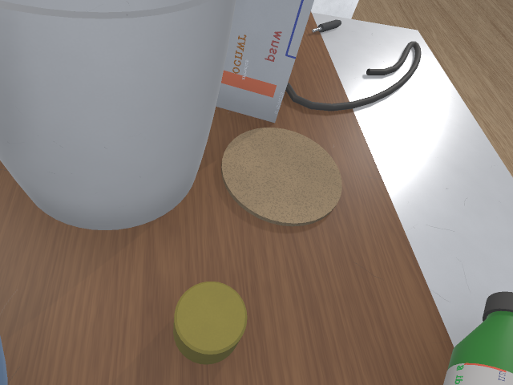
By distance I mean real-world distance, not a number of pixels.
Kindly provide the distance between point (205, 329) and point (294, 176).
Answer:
5.5in.
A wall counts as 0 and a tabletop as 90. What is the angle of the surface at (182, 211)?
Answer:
90°.
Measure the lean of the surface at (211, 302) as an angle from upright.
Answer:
90°.
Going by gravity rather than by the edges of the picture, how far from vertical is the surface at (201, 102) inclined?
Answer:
2°.
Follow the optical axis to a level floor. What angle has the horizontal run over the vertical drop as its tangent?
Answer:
39°.
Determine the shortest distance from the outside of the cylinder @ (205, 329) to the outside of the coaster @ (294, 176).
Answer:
2.5in.
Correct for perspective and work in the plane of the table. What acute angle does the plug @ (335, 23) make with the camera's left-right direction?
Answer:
41°.
